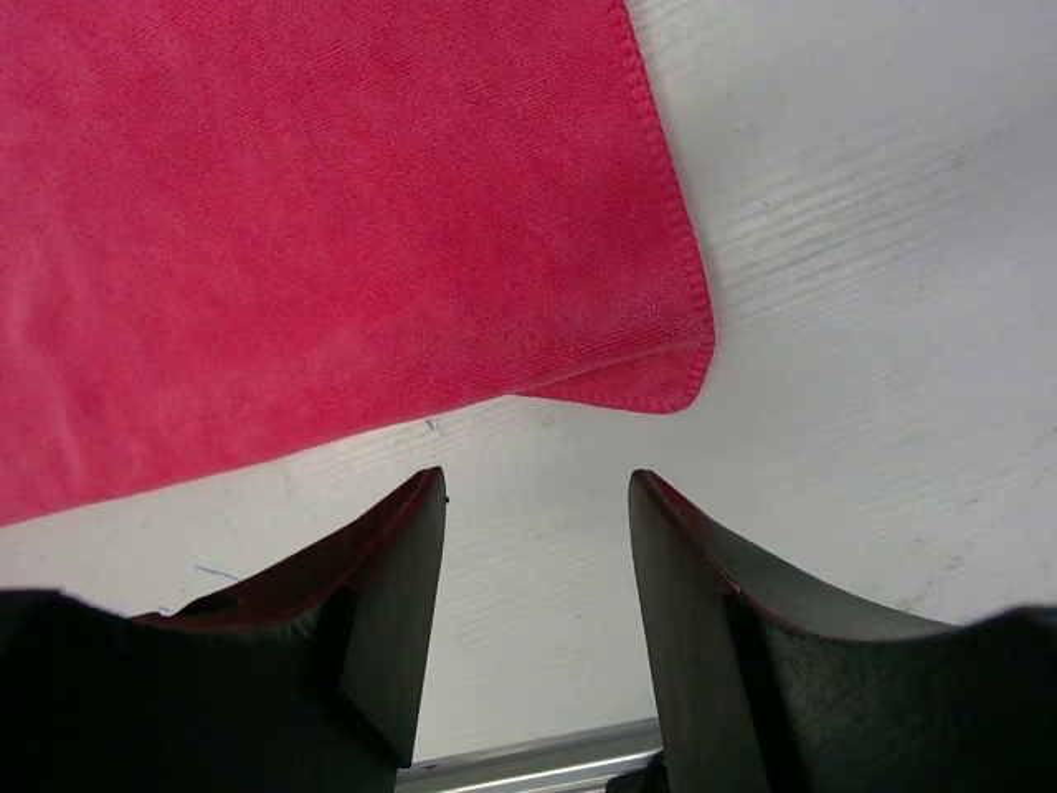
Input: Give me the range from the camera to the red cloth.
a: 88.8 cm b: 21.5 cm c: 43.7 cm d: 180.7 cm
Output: b
